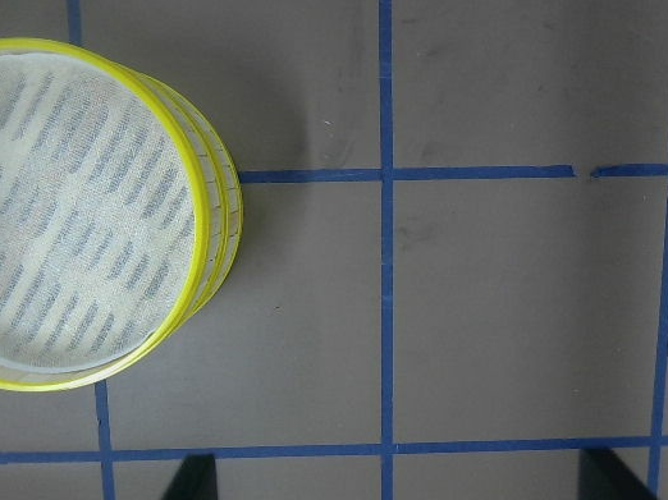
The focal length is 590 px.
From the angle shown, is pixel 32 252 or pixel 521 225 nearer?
pixel 32 252

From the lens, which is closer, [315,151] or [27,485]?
[315,151]

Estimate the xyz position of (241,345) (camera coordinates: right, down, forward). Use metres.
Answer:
(-0.078, 0.081, 0.504)

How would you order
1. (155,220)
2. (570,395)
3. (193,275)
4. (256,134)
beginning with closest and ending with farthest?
(193,275) → (155,220) → (256,134) → (570,395)

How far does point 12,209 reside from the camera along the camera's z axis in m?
0.398

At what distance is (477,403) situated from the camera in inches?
20.06

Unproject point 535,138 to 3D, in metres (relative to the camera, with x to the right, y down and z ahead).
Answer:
(0.163, -0.090, 0.471)

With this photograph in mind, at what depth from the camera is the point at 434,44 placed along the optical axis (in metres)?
0.460

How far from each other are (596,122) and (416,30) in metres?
0.163

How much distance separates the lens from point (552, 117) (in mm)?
468

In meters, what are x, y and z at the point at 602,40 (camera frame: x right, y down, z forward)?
(0.212, -0.166, 0.457)

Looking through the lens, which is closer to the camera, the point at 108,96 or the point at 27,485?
the point at 108,96

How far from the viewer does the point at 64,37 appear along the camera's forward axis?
463 mm

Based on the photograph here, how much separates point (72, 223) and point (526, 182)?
34.2cm

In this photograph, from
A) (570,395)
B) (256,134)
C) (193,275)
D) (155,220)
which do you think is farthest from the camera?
(570,395)

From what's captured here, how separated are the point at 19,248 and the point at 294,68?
237 mm

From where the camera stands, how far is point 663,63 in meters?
0.459

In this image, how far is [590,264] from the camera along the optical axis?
0.487 m

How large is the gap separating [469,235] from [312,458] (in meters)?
0.236

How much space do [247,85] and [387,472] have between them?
35.0 centimetres

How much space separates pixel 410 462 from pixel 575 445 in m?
0.146

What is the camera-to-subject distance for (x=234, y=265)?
492 mm

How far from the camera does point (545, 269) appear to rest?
489 millimetres
